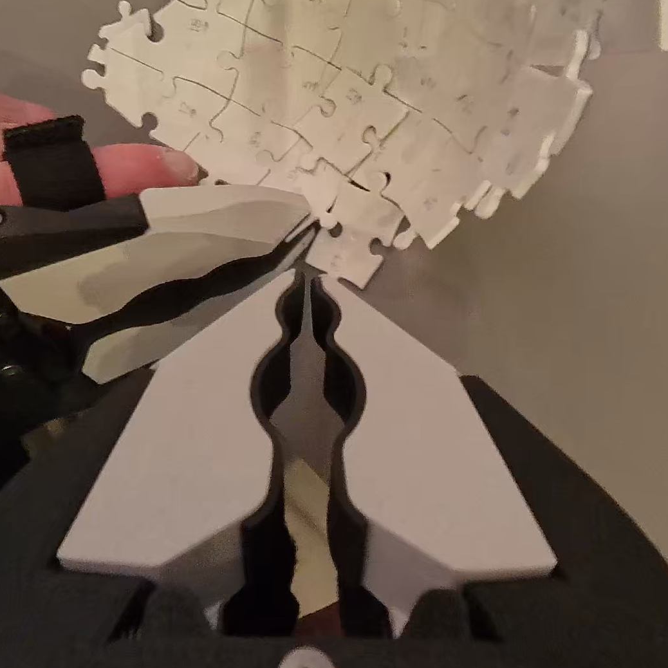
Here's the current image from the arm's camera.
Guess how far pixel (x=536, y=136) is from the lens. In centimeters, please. 10.0 centimeters
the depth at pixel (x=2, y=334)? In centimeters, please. 13.9 centimeters
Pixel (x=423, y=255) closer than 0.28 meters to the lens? yes
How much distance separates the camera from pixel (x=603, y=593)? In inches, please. 2.5 inches
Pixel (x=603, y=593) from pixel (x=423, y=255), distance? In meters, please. 0.113 meters
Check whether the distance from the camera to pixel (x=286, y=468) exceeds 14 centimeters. yes
